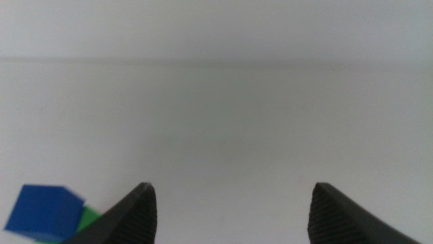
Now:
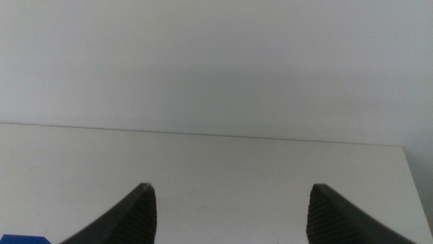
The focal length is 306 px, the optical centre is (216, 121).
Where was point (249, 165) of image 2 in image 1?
[272, 100]
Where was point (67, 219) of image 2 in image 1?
[86, 165]
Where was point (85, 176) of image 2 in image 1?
[99, 119]
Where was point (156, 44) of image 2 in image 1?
out of view
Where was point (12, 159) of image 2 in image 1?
[21, 105]
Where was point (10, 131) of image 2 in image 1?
[14, 75]
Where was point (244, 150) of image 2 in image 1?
[265, 83]
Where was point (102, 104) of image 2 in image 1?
[106, 40]
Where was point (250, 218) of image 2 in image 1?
[275, 156]
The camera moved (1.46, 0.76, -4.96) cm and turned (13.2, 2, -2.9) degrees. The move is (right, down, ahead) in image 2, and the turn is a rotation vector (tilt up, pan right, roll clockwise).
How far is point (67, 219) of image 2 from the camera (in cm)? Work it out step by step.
In image 1: (86, 165)
Lens distortion: small
Corrected for the turn = (86, 165) rotated by (-13.2, -2, 2.9) degrees = (61, 234)
Parallax in y = 234 - 219 = 15 px
Pixels from centre = 234 - 121 = 113 px
Depth = (focal length * move down - pixels from centre * move ahead) / parallax = (306 * 0.76 - 113 * (-4.96)) / 15 = (232.56 - (-560.48)) / 15 = 793.04 / 15 = 52.9 cm
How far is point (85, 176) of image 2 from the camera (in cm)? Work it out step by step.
In image 1: (99, 119)
Lens distortion: small
Corrected for the turn = (99, 119) rotated by (-13.2, -2, 2.9) degrees = (82, 185)
Parallax in y = 185 - 176 = 9 px, too small to triangulate
Estimated depth ~ 59.4 cm
